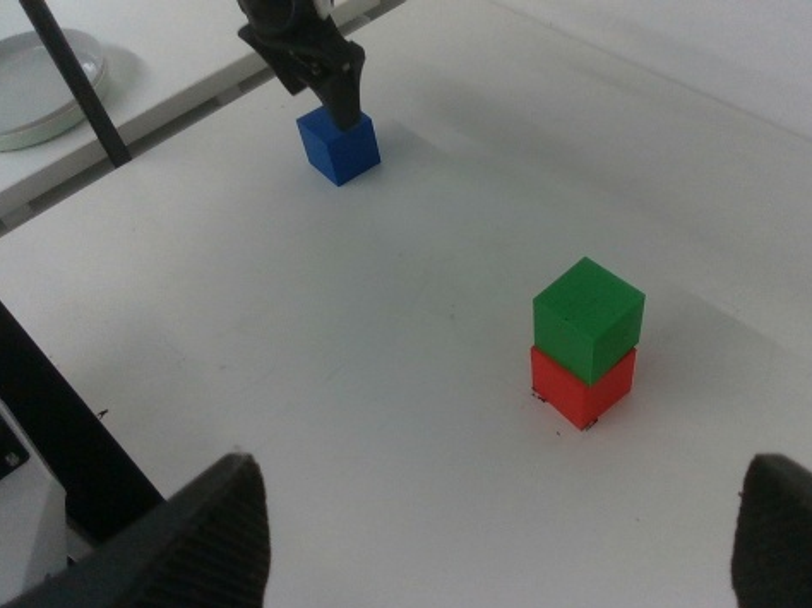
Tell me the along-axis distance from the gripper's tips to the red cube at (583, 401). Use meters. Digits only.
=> 0.352
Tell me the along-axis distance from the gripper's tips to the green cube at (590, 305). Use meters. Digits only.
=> 0.335
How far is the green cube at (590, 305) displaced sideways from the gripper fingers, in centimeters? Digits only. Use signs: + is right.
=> 7.0
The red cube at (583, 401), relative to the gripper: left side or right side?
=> right
